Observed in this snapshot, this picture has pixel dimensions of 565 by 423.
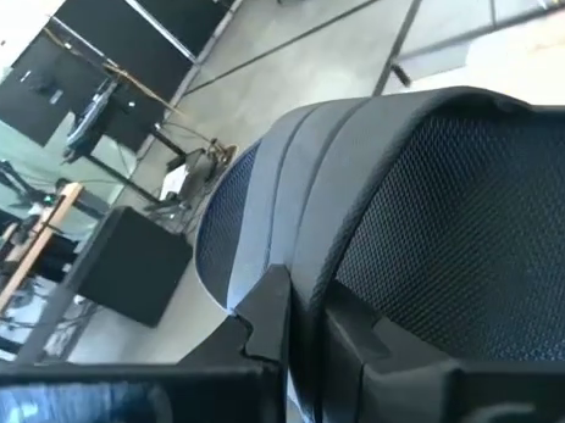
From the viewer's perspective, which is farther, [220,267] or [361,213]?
[220,267]

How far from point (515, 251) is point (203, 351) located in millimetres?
129

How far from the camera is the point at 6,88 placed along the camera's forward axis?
2680 mm

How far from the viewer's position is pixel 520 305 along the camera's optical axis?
14.6 cm

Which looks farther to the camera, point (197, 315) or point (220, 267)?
point (197, 315)

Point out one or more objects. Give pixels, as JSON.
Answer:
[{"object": "mesh-textured strap", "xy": [352, 271]}]

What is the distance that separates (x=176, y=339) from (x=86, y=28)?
3.899 m

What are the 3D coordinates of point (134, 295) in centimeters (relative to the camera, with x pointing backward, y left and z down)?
(-250.1, 96.0, 54.6)

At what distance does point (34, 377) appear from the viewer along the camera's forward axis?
0.033 meters

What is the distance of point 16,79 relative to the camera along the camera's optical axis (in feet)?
8.896

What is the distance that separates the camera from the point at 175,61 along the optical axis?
5067 millimetres

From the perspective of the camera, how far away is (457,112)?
0.139 m

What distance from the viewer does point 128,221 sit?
249.8 centimetres

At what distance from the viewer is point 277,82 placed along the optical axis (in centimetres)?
349.4

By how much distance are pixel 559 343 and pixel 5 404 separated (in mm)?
165

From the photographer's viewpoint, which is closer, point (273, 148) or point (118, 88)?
point (273, 148)

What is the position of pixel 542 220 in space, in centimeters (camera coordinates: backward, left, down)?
(-14.4, -9.1, 0.3)

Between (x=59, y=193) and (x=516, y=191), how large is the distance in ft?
10.215
